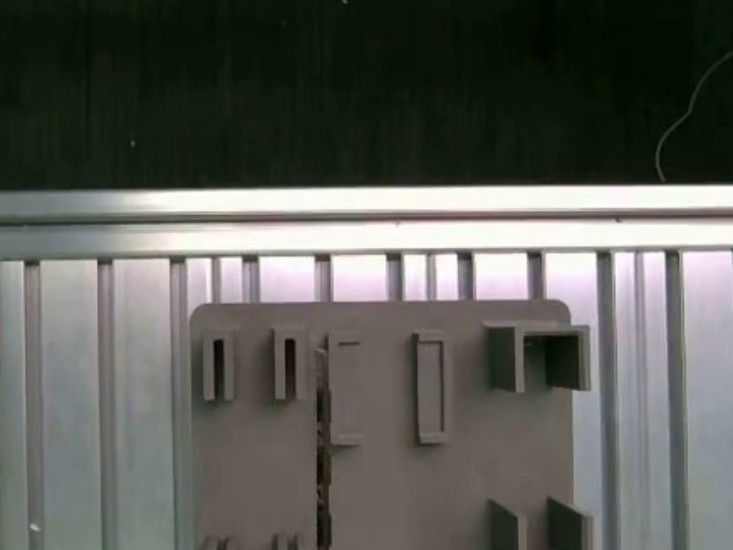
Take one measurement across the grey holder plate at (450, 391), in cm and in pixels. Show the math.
Real span ~ 20.4 cm
Edges: (197, 484), (571, 479)
Span in pixels = sqrt((571 - 197)**2 + (484 - 479)**2) = 374 px
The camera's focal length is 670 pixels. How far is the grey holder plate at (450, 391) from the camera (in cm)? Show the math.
Distance = focal length * real span / span in pixels = 670 * 20.4 / 374 = 36.5 cm
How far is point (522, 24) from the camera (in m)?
1.199
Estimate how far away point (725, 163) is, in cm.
122.3
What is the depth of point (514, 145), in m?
1.197
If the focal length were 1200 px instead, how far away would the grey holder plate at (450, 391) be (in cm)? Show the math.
Distance = focal length * real span / span in pixels = 1200 * 20.4 / 374 = 65.5 cm
